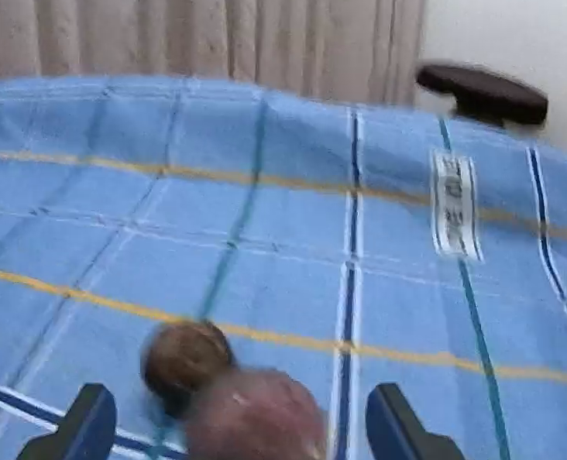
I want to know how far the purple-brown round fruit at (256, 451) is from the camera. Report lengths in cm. about 14.0 centimetres
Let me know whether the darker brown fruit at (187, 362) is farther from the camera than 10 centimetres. yes
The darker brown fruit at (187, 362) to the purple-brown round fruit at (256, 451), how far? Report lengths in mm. about 59 millimetres
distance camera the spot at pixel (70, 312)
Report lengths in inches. about 9.3 inches
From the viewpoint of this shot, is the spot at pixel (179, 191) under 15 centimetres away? no
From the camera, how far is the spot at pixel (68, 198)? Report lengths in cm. about 34.6 centimetres
